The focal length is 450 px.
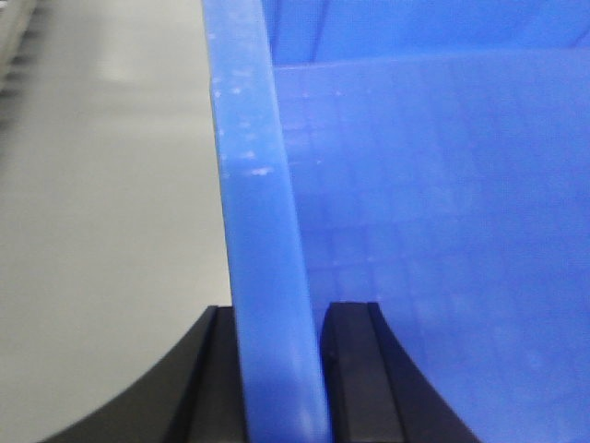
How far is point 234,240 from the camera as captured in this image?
0.324 feet

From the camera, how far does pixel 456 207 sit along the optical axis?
0.280 metres

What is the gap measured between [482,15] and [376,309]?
0.815 feet

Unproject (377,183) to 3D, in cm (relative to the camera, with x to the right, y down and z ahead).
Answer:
(5.8, -1.2, 28.1)

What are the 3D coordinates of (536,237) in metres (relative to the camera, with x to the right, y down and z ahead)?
(0.153, 0.021, 0.277)

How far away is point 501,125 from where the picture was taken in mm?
303

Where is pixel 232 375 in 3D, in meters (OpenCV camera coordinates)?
(-0.010, 0.033, 0.087)

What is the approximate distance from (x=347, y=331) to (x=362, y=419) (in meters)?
0.023

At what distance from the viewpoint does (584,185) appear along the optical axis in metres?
0.261

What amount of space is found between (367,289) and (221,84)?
173 mm

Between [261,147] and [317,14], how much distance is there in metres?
0.177

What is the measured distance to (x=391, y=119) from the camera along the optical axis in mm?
295

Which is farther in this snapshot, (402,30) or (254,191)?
(402,30)

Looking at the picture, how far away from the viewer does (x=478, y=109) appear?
305mm

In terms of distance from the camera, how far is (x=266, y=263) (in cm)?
9.6

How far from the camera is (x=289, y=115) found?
29.0 cm

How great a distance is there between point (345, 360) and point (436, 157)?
0.226 m

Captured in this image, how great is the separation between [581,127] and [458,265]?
134 mm

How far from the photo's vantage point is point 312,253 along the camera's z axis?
26.2 centimetres

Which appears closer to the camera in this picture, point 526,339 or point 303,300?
point 303,300

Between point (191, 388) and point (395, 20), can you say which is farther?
point (395, 20)
